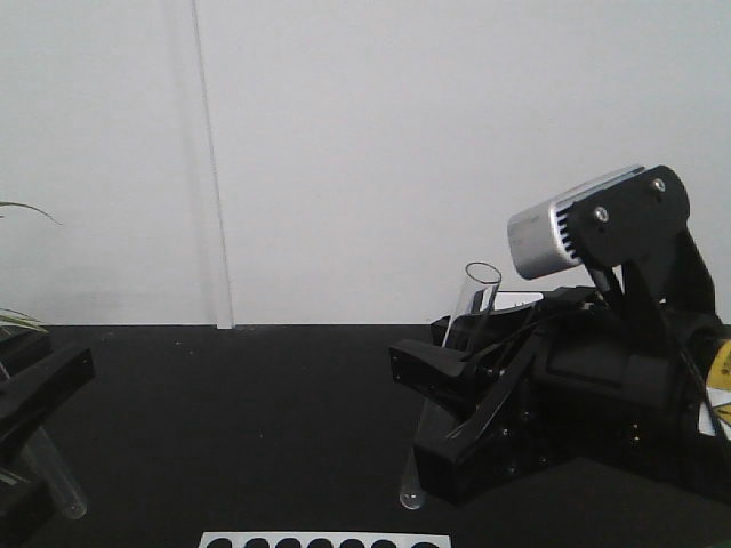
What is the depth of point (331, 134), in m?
0.87
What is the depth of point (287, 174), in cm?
89.2
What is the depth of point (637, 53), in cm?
82.2
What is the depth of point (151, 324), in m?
1.01
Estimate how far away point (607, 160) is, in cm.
89.0
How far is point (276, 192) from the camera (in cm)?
90.3
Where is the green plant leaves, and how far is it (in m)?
(9, 319), 0.558 m
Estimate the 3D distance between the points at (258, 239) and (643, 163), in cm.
63.1
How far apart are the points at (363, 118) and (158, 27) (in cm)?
32.1
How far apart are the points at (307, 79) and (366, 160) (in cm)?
14.8
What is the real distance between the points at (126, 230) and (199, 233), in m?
0.12
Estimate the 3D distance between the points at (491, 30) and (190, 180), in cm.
51.1
